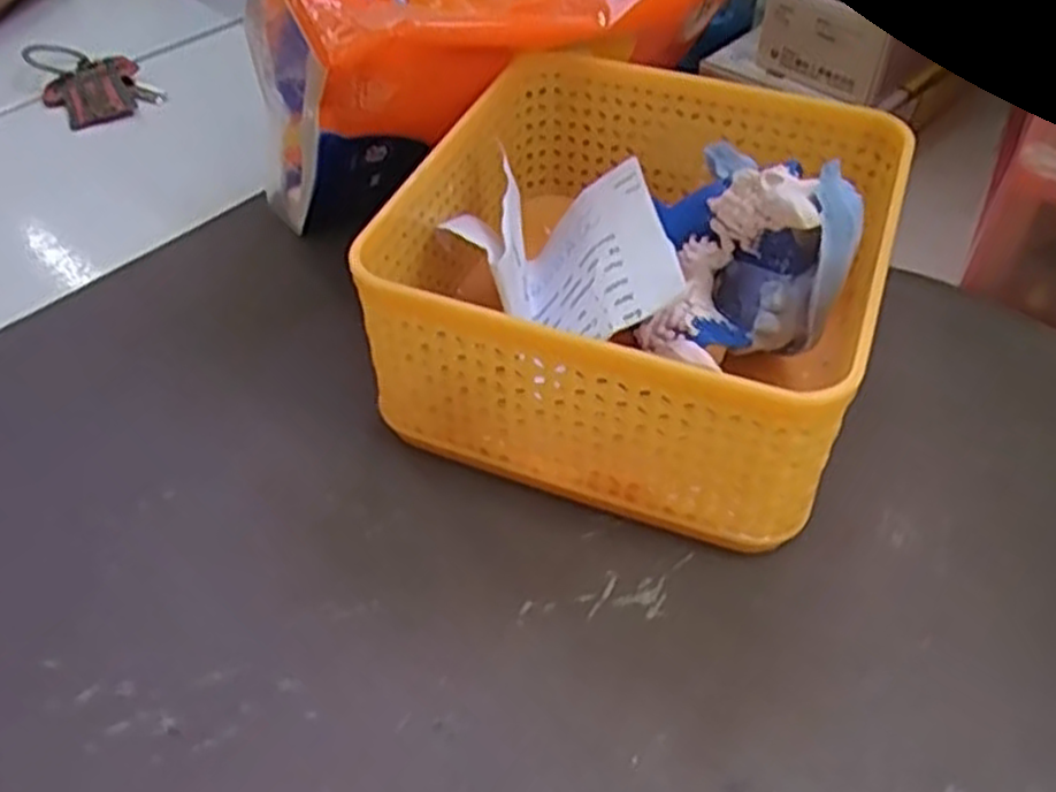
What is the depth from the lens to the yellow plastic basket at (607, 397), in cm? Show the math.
Edges: (355, 238), (867, 366)
Real size parallel to the image plane ≈ 15.9 cm
Size in pixels = √((867 - 355)² + (366 - 238)²) = 528 px
Focal length ≈ 890 px
Distance from the camera = focal length · real size / size in pixels = 890 · 15.9 / 528 = 26.8 cm
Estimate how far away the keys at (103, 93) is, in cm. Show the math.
Edges: (22, 51), (166, 98)
Real size parallel to the image plane ≈ 7.2 cm
Size in pixels = √((166 - 22)² + (98 - 51)²) = 151 px
Distance from the camera = focal length · real size / size in pixels = 890 · 7.2 / 151 = 42.4 cm
